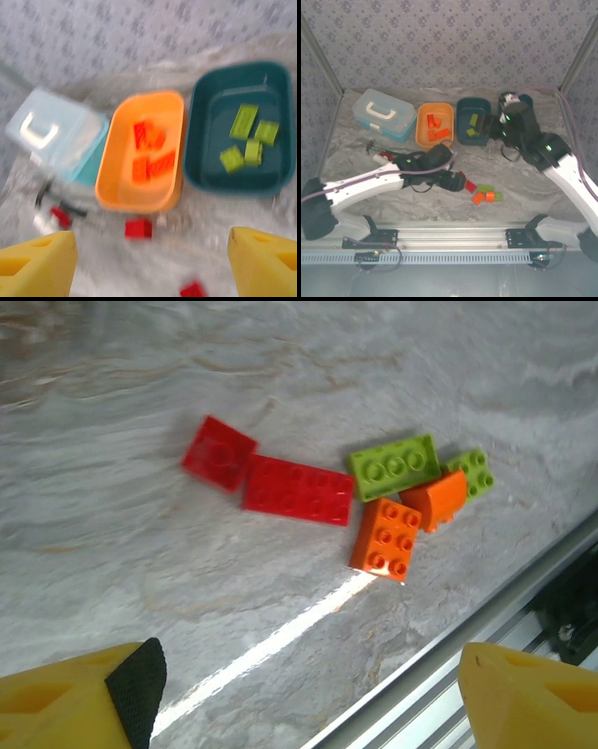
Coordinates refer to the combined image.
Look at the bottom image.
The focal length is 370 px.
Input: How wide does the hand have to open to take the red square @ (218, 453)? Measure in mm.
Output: The span of the red square @ (218, 453) from edge to edge is 30 mm.
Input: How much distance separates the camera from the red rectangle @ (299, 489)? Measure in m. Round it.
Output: The camera is separated from the red rectangle @ (299, 489) by 0.21 m.
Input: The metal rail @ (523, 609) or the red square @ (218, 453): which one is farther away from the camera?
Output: Between the metal rail @ (523, 609) and the red square @ (218, 453), the object deeper in the scene is the metal rail.
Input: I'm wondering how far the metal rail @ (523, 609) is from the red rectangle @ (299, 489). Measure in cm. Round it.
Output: The segment joining the red rectangle @ (299, 489) and the metal rail @ (523, 609) has a length of 22 cm.
